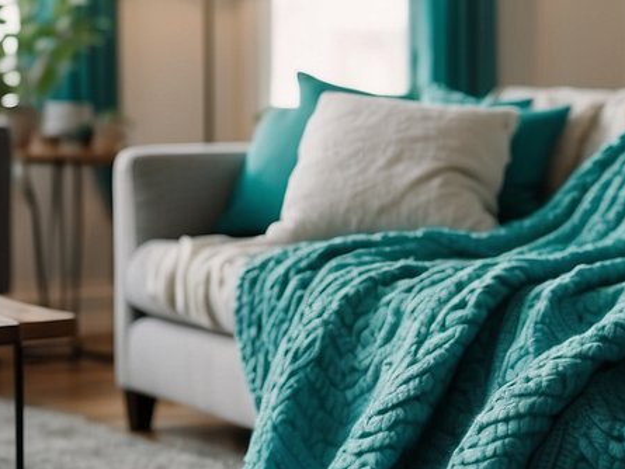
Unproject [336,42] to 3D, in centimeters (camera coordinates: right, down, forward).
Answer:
(9, -72, 628)

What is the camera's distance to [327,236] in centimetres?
351

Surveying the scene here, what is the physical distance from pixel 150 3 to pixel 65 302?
1090mm

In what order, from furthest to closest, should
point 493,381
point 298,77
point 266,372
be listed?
point 298,77, point 266,372, point 493,381

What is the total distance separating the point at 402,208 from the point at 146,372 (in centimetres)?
70

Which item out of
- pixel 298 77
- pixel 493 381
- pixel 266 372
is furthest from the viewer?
pixel 298 77

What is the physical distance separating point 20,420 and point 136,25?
9.87 feet

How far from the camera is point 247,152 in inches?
156

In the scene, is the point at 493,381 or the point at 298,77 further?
the point at 298,77

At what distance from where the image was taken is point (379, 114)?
370cm

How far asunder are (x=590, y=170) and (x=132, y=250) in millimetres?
1105

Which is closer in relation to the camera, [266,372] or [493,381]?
[493,381]

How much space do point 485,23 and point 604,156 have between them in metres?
3.10

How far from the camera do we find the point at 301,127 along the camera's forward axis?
153 inches

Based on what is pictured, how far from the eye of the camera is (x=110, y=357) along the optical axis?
4.86m

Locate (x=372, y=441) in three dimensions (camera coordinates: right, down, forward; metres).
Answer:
(0.09, 0.31, 2.48)

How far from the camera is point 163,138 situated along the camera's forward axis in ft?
19.4

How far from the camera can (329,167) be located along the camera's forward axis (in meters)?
3.60

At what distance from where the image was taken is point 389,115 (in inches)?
145

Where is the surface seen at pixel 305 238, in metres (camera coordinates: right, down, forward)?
(-0.01, 0.01, 3.51)

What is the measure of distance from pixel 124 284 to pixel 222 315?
535mm

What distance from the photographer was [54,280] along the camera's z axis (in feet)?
18.5
